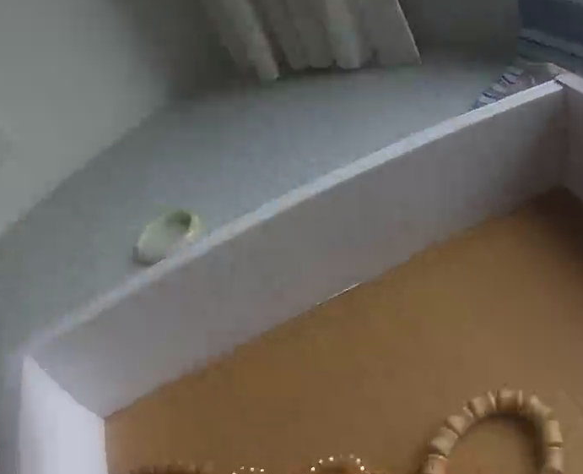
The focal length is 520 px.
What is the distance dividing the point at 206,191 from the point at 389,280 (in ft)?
0.999

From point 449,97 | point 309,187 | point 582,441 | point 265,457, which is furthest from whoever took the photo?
point 449,97

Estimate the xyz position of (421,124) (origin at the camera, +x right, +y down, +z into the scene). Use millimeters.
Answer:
(153, -136, 589)

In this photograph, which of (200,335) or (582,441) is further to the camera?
(200,335)

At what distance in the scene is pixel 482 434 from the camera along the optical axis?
28.2 cm

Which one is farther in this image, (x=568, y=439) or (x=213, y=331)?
(x=213, y=331)

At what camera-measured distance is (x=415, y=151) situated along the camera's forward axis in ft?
1.176

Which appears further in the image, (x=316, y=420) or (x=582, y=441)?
(x=316, y=420)

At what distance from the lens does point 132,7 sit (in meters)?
0.825

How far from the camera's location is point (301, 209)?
0.353 metres

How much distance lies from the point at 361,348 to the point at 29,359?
241mm

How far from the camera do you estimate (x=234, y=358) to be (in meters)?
0.391

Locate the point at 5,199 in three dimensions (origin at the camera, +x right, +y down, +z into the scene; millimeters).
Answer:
(-489, -88, 810)

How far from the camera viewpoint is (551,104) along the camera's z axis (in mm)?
371

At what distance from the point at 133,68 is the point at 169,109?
0.328 ft

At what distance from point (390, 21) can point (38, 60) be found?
0.551 meters

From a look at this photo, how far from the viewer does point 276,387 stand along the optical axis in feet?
1.176

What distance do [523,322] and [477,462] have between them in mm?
111

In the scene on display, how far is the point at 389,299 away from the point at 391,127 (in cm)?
28.5

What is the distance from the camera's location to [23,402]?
290 mm

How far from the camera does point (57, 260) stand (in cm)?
65.0

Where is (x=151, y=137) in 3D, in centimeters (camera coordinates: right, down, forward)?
(-22.7, -17.4, 84.1)

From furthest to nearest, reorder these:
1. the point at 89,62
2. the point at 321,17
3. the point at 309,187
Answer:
the point at 89,62 > the point at 321,17 > the point at 309,187
